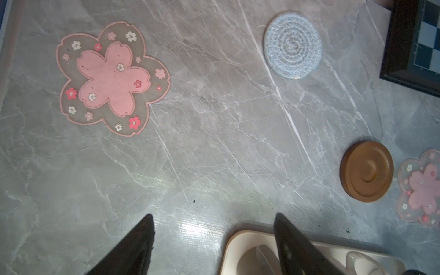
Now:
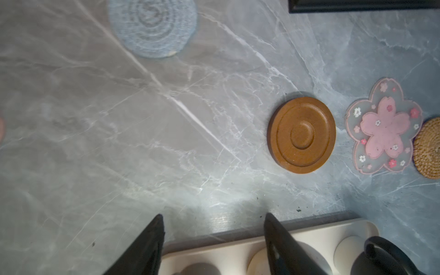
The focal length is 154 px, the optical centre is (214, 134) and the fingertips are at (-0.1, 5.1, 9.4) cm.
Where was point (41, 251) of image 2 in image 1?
[156, 192]
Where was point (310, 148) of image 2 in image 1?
[370, 183]
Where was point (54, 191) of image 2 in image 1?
[182, 148]
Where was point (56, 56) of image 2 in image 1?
[220, 52]
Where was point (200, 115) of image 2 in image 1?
[299, 129]
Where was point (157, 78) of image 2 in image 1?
[280, 91]
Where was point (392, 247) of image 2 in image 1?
out of view
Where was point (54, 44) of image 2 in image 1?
[221, 43]
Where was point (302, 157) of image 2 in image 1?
[363, 188]
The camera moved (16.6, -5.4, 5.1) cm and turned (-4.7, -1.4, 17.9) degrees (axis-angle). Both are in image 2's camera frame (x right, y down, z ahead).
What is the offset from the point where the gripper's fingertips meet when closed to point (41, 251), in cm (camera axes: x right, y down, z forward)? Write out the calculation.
In image 1: (156, 192)
Lens distortion: small
Corrected for the turn = (156, 192) rotated by (4.7, 1.4, -17.9) degrees = (180, 192)
Parallax in x = 180 − 41 = 139 px
Pixels from centre = 180 − 214 = -34 px
Depth = (focal length × move right − pixels from centre × move ahead) ÷ parallax = (154 × 16.6 − (-34) × 5.1) ÷ 139 = (2556.4 − (-173.4)) ÷ 139 = 2729.8 ÷ 139 = 19.6 cm
Right of the camera ≈ -22.0 cm
Down from the camera ≈ 13.9 cm
From the fingertips = (right, down, depth) − fingertips = (-22.0, 13.9, 19.6) − (-0.1, 5.1, 9.4) = (-21.9, 8.8, 10.2) cm
Would closing now pinch that exact spot? no
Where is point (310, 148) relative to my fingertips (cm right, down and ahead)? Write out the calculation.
In image 1: (370, 183)
Lens distortion: small
Corrected for the turn = (370, 183) rotated by (4.7, 1.4, -17.9) degrees = (382, 119)
Parallax in x = 382 − 310 = 72 px
Pixels from centre = 382 − 214 = 168 px
Depth = (focal length × move right − pixels from centre × move ahead) ÷ parallax = (154 × 16.6 − 168 × 5.1) ÷ 72 = (2556.4 − 856.8) ÷ 72 = 1699.6 ÷ 72 = 23.6 cm
Right of the camera = (x − centre x) × depth ÷ focal length = (310 − 214) × 23.6 ÷ 154 = 14.7 cm
Down from the camera = (y − centre y) × depth ÷ focal length = (148 − 134) × 23.6 ÷ 154 = 2.1 cm
From the fingertips = (right, down, depth) − fingertips = (14.7, 2.1, 23.6) − (-0.1, 5.1, 9.4) = (14.8, -3.0, 14.2) cm
Would closing now pinch that exact spot? no
